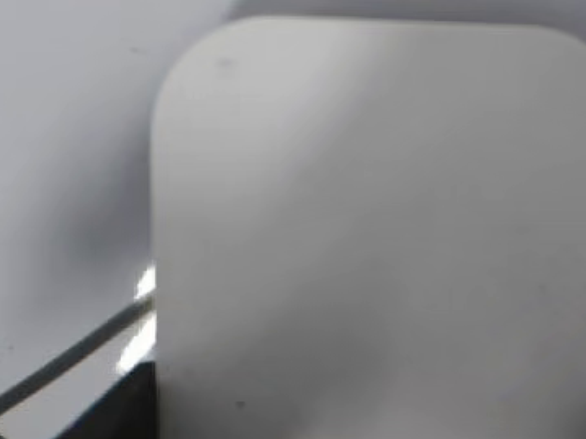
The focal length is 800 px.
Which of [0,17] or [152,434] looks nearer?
[152,434]

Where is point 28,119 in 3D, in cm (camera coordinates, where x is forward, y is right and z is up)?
(14.6, -4.5, 1.7)

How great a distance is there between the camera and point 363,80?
0.335 ft

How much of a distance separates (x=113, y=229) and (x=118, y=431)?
0.058m

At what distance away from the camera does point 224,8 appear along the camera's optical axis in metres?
0.135

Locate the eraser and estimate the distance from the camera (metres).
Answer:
(390, 337), 0.109 metres

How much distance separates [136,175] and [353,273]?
0.174ft

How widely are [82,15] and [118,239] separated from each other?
38 mm

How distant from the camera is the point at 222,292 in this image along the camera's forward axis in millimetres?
110

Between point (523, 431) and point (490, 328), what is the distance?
15 mm

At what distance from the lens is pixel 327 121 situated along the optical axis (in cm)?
10.4

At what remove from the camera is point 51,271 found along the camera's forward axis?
15.2 cm

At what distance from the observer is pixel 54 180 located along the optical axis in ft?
0.483

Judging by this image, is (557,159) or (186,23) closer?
(557,159)

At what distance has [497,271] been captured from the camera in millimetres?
104

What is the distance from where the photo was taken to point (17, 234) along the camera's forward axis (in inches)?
5.96

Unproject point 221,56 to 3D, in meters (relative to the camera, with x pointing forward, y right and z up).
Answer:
(0.105, -0.009, 0.021)
